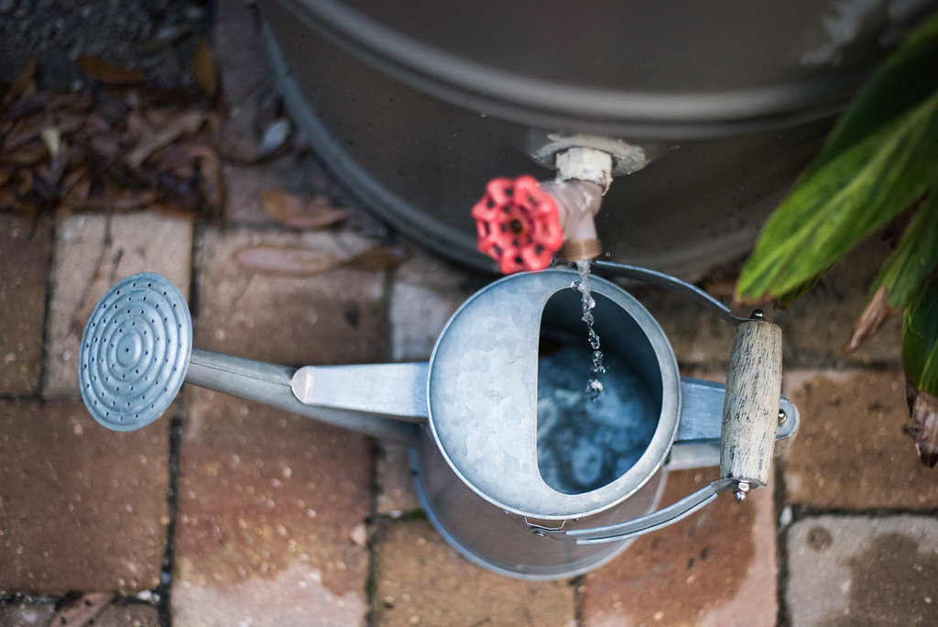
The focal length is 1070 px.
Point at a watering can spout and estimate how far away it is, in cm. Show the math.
Pixel: (166, 357)
Opposite edges: (81, 344), (425, 408)
Size in the image = sqrt((425 - 81)**2 + (408 - 344)**2) = 350 px
Real size ~ 20.4 cm
Depth = focal length * real size / size in the image = 1070 * 20.4 / 350 = 62.4 cm
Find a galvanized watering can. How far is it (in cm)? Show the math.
Pixel: (496, 408)
Opposite edges: (84, 363), (788, 436)
Size in the image = sqrt((788 - 84)**2 + (436 - 363)**2) = 708 px
Real size ~ 44.1 cm
Depth = focal length * real size / size in the image = 1070 * 44.1 / 708 = 66.6 cm
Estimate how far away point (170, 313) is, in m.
0.61
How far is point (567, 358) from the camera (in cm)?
78.3
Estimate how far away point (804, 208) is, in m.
0.55
